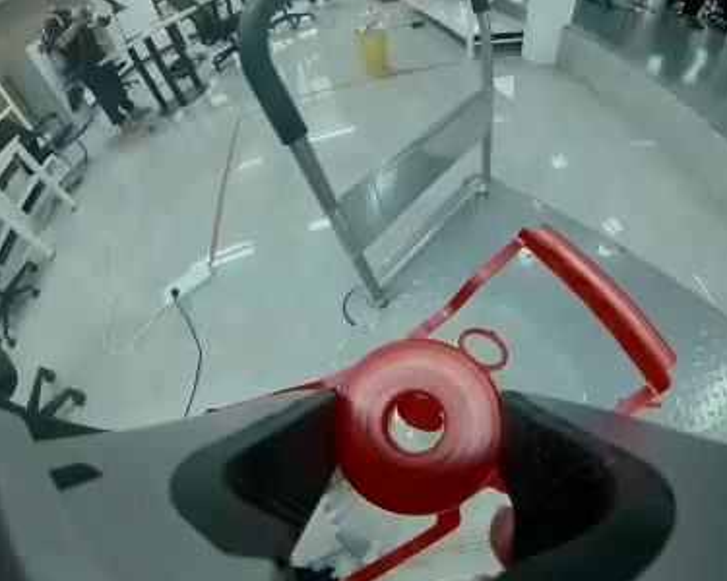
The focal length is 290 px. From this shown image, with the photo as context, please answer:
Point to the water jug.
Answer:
(328, 529)

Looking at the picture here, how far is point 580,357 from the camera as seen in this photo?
54.0 cm

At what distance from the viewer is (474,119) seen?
1.789ft

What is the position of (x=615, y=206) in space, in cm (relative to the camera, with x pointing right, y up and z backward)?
(98.4, 31.5, -85.9)

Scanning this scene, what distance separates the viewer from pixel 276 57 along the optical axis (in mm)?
2312

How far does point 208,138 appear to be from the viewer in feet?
5.76

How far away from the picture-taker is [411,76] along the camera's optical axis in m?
1.60

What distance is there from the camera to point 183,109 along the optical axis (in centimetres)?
218.0

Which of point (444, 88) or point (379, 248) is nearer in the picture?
point (379, 248)

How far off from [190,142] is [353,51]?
1472 mm

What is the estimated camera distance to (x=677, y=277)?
0.68 m

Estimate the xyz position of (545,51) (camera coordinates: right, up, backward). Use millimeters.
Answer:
(1188, 1642, -1358)

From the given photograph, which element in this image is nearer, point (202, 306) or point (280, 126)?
point (280, 126)

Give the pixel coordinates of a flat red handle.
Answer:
(605,299)

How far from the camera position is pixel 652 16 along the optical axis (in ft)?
4.14

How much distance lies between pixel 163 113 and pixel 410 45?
2.30 m

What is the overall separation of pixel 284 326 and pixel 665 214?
1.54 m

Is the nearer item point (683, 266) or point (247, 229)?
point (683, 266)

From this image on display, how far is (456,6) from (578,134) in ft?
6.64
